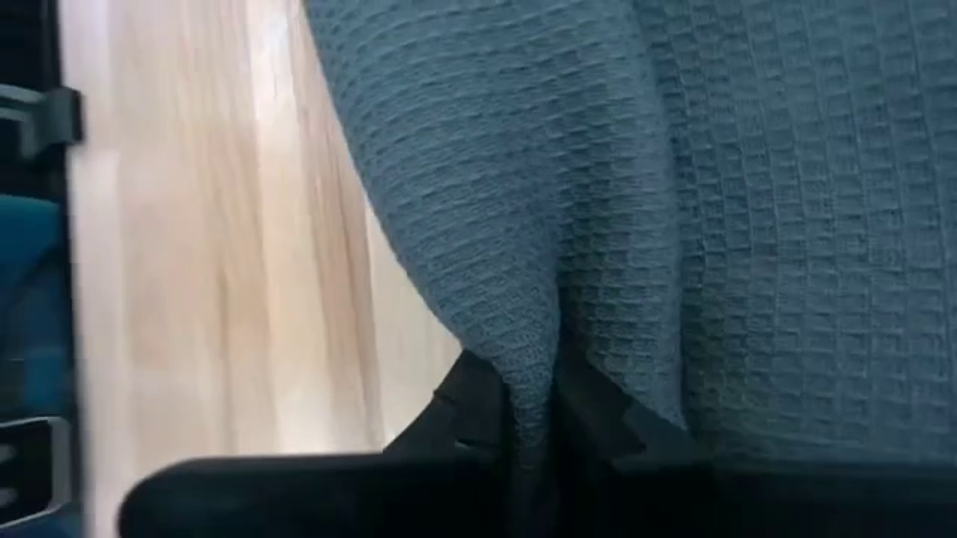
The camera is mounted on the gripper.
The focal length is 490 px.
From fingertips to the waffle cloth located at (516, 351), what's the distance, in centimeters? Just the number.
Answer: 2.2
